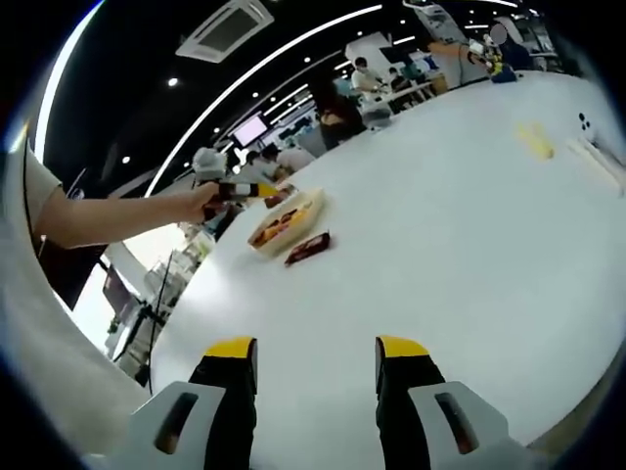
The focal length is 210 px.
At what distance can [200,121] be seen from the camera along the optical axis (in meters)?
3.129

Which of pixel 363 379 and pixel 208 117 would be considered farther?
pixel 208 117

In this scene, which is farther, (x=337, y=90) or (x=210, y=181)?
(x=337, y=90)

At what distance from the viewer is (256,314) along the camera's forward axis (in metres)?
0.288

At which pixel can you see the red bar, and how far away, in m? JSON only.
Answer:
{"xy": [307, 247], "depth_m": 0.321}

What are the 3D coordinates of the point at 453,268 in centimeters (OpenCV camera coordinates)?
(12.0, 2.3, 15.3)

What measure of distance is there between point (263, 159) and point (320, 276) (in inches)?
77.43

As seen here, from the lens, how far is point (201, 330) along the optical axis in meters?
0.360

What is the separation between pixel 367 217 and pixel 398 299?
16.2 cm

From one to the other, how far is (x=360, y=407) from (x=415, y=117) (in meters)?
0.877

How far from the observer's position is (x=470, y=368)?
3.40 inches

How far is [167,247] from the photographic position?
13.007 ft

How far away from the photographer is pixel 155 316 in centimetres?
72.4

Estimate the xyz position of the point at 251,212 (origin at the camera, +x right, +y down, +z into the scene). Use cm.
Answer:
(-32.3, -14.8, 99.5)

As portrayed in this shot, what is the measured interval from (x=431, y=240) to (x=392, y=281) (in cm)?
6.1

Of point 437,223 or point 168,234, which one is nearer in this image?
point 437,223

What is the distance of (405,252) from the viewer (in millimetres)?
206

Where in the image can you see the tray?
[284, 222]

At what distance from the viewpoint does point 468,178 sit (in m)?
0.218
